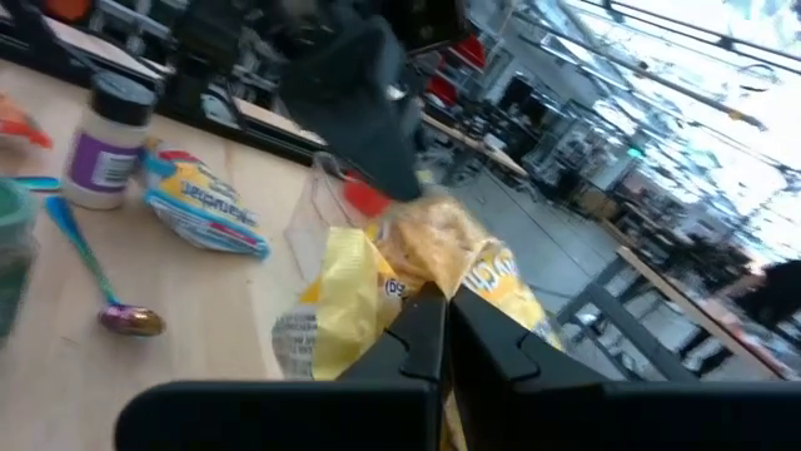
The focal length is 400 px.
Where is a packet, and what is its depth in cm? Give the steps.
Pixel: (195, 202)
Edge pixels: (143, 158), (262, 258)
Apparent span = √((262 - 143)² + (258 - 158)²) = 155 px
True span ≈ 14.6 cm
Depth = focal length · true span / apparent span = 400 · 14.6 / 155 = 37.7 cm
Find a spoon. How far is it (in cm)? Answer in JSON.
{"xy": [129, 320], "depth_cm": 27.7}
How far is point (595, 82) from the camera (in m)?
5.271
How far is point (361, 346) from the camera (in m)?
0.096
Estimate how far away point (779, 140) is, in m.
4.063
